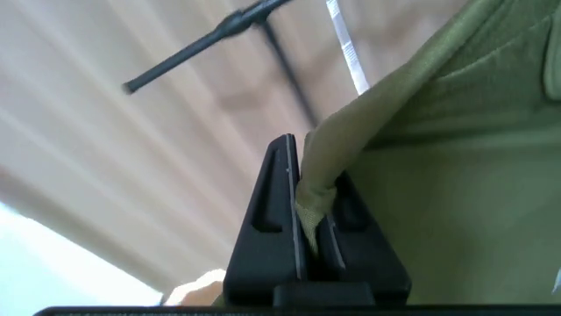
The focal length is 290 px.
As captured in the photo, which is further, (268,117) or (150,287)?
(150,287)

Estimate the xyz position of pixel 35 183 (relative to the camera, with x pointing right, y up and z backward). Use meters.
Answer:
(-0.827, -0.091, -0.968)

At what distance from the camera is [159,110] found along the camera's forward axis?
2.582 ft

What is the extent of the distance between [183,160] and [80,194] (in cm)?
43.2

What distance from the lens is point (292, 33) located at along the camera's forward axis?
0.666m

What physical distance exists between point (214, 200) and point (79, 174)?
1.479ft

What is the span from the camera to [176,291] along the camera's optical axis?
147.8cm

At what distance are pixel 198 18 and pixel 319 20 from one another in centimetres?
27.0

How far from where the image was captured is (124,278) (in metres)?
1.415

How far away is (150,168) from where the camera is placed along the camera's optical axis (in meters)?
0.925

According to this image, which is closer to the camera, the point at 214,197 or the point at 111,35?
the point at 111,35

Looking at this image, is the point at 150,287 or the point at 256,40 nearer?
the point at 256,40

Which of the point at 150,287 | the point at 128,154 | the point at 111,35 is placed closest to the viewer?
the point at 111,35

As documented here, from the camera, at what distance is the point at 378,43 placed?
673 mm

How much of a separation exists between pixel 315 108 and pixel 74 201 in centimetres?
92.3

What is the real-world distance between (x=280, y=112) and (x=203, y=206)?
1.576 feet

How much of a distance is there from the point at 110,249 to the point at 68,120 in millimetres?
663

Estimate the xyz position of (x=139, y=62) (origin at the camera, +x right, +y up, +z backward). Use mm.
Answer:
(-338, 232, -700)

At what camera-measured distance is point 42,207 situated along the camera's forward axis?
1048 mm

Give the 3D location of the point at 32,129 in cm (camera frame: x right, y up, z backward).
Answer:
(-71.6, 7.9, -82.9)

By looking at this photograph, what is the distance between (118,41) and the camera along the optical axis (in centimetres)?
66.5

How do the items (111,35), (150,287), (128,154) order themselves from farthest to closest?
1. (150,287)
2. (128,154)
3. (111,35)

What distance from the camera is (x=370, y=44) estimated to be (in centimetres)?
67.2
